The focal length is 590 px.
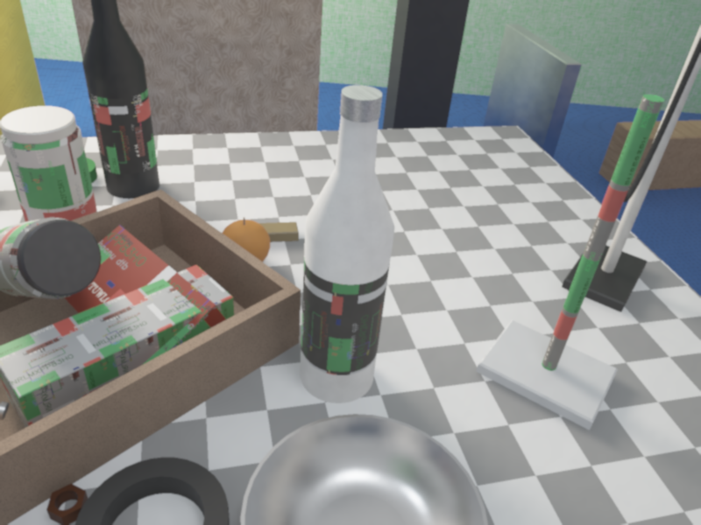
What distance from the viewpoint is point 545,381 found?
1.999 ft

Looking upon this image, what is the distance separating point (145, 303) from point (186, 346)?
0.263ft

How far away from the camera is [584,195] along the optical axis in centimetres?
97.2

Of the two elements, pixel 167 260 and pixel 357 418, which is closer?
pixel 357 418

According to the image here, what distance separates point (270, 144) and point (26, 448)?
2.271 feet

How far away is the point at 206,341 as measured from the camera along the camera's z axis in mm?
536

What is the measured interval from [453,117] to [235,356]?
241.7 centimetres

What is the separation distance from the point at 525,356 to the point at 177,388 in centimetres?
35.8

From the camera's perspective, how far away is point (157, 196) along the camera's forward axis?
728 mm

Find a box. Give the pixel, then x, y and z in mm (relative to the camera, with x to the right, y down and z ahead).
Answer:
[98,345], at (-224, 74, 529)

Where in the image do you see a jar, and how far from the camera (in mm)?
(47, 258), 533 mm

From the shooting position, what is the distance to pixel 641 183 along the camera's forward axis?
2.292 ft

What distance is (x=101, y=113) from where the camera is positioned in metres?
0.78

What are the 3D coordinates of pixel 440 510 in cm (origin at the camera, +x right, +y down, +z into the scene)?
(7.3, 20.3, 48.7)

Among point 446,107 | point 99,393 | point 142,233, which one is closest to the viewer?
point 99,393

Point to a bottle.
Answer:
(346, 261)

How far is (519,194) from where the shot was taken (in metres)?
0.96

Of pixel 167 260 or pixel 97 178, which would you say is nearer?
pixel 167 260

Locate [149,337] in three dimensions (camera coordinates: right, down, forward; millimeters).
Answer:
(-184, 68, 544)

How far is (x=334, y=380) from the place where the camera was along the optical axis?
1.858ft
